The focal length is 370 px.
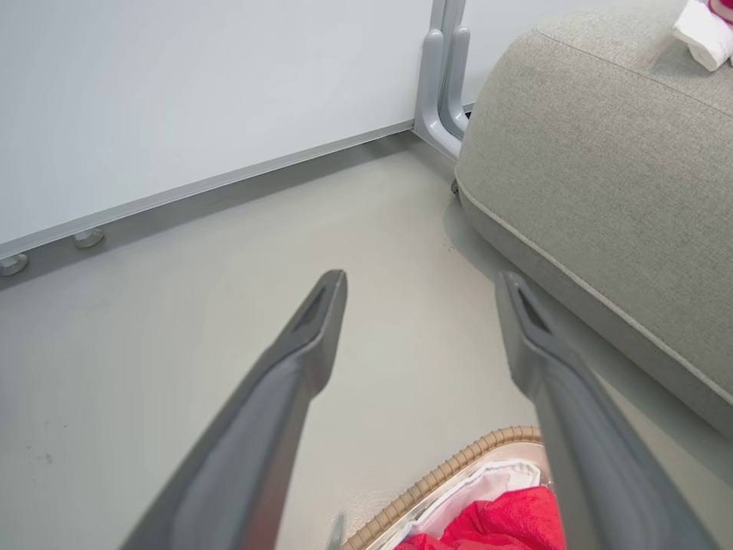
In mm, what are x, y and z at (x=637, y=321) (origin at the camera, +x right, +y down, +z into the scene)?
(309, 53, 385)

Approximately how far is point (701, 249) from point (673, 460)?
0.919 feet

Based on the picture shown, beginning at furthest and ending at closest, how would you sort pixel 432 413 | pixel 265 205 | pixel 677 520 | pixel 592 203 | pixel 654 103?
pixel 265 205 → pixel 432 413 → pixel 592 203 → pixel 654 103 → pixel 677 520

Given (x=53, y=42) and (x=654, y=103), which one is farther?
(x=53, y=42)

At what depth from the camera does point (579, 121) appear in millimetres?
367

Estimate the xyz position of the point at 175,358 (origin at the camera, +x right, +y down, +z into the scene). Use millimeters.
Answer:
(-242, 108, 496)

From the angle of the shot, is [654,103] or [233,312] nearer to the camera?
[654,103]

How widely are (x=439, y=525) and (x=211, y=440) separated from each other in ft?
0.956

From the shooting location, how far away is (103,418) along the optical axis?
44.5 centimetres

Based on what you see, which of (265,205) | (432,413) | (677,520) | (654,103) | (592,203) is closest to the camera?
(677,520)

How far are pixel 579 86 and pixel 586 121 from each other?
0.037 meters

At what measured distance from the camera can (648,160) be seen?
32.2 cm

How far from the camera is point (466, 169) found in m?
0.531

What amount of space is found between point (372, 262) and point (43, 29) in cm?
46.6

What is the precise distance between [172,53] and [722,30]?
1.931 ft

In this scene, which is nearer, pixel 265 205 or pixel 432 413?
pixel 432 413

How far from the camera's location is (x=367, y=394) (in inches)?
18.31

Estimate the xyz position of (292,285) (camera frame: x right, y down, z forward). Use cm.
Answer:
(-11.0, 1.6, 57.9)

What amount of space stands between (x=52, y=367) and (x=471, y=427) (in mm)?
527

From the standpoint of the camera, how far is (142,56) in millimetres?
469

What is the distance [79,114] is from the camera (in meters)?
0.474

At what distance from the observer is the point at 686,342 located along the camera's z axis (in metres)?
0.345

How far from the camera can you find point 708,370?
0.334 metres
